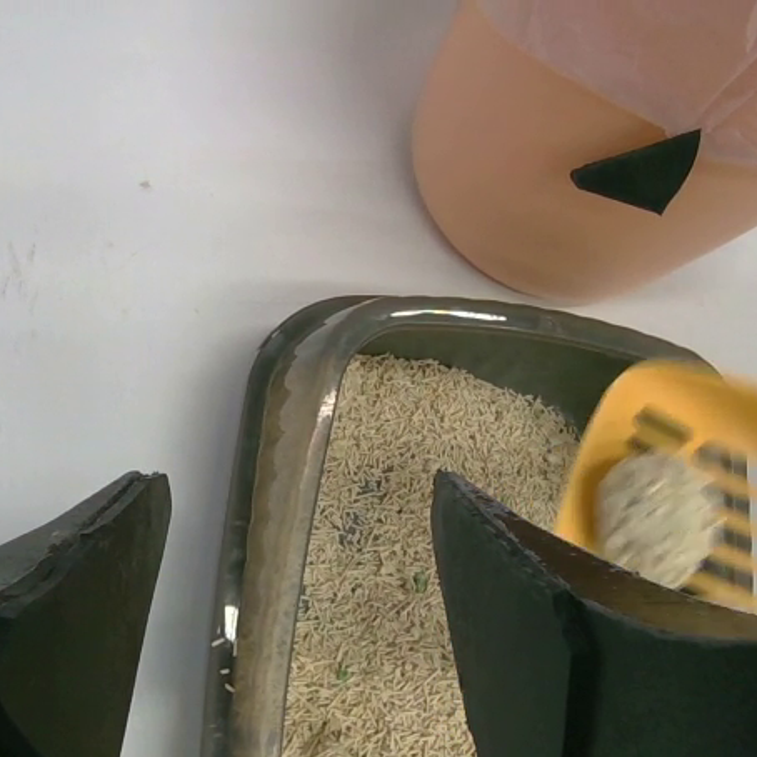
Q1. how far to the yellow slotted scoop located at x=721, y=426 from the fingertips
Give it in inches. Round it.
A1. 5 in

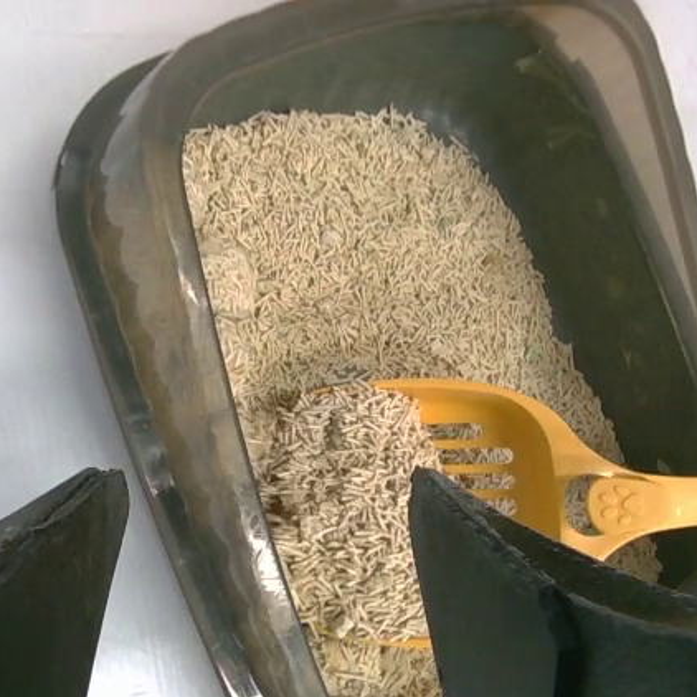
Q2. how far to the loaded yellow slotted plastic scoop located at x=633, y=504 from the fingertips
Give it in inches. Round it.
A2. 6 in

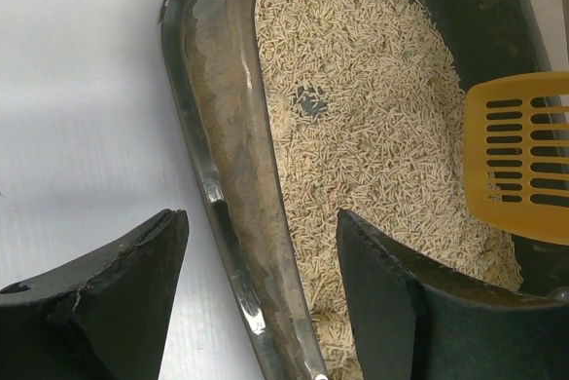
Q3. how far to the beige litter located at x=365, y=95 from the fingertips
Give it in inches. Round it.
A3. 7 in

